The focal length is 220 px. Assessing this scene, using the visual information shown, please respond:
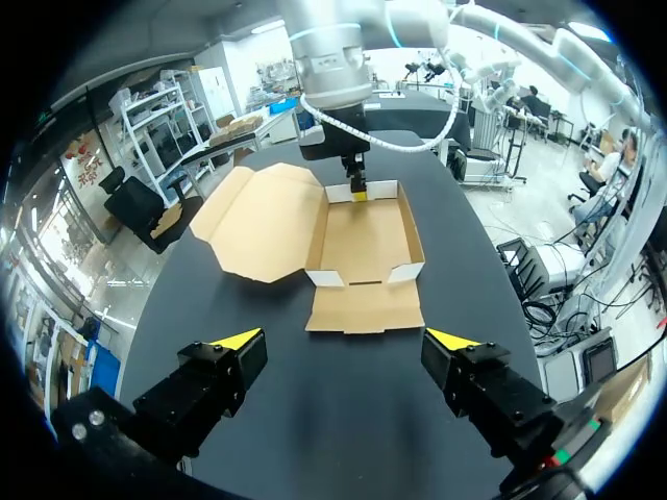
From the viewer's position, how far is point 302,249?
296 mm

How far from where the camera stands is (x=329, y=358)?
0.240 meters

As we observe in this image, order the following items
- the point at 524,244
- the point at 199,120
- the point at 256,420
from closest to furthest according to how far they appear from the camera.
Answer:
the point at 256,420 < the point at 524,244 < the point at 199,120

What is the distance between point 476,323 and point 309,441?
245 mm

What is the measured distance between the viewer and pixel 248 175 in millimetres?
336

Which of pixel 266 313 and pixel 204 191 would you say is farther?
pixel 204 191

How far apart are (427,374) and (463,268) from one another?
165 mm

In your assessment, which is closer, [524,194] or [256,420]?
[256,420]

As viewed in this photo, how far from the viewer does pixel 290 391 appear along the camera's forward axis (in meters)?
0.218

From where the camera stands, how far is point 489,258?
0.960ft

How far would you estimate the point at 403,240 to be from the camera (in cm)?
34.3

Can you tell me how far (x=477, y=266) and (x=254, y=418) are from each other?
1.214ft

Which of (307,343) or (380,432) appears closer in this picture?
(380,432)

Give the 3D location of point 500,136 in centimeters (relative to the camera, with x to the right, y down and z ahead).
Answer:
(146.9, -112.9, 142.3)

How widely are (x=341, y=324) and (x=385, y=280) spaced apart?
0.283ft

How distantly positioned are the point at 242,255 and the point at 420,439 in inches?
11.77

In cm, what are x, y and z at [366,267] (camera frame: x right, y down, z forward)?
(3.3, 1.4, 31.9)

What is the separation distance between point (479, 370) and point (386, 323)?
196 mm

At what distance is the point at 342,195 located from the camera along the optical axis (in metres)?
0.422

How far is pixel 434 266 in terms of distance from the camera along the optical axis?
0.303 meters

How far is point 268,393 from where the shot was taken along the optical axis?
0.217 meters

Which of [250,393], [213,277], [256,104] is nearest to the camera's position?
[250,393]

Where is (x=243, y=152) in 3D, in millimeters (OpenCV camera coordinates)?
(-1013, -1066, 1875)
